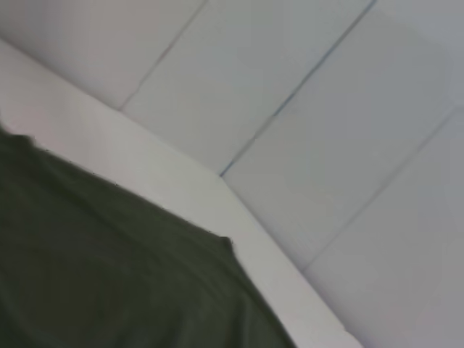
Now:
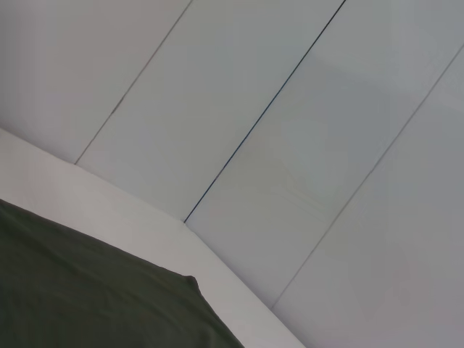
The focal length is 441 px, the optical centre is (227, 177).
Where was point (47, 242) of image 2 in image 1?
[92, 200]
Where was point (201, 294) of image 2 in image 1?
[237, 257]
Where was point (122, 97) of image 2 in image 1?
[170, 44]
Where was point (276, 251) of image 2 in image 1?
[313, 215]
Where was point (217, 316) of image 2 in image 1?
[252, 281]
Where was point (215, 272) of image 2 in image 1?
[250, 232]
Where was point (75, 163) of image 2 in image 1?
[120, 109]
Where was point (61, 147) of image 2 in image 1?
[106, 92]
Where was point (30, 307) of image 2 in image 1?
[75, 273]
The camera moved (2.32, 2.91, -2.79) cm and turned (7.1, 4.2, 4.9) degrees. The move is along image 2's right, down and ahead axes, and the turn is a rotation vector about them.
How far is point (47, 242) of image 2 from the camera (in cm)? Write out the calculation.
Match in image 1: (92, 200)
Lens distortion: small
With the camera's turn undone = (92, 200) rotated by (-7.1, -4.2, -4.9) degrees = (58, 270)
Parallax in y = 270 - 242 = 28 px
Pixels from centre = 270 - 177 = 93 px
Depth = (focal length · move down - pixels from centre · move ahead) / parallax = (441 · 2.91 - 93 · (-2.79)) / 28 = (1283.31 - (-259.47)) / 28 = 1542.78 / 28 = 55.1 cm
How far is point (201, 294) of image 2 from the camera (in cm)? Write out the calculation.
Match in image 1: (237, 257)
Lens distortion: small
With the camera's turn undone = (237, 257) rotated by (-7.1, -4.2, -4.9) degrees = (214, 315)
Parallax in y = 315 - 294 = 21 px
Pixels from centre = 315 - 177 = 138 px
Depth = (focal length · move down - pixels from centre · move ahead) / parallax = (441 · 2.91 - 138 · (-2.79)) / 21 = (1283.31 - (-385.02)) / 21 = 1668.33 / 21 = 79.4 cm
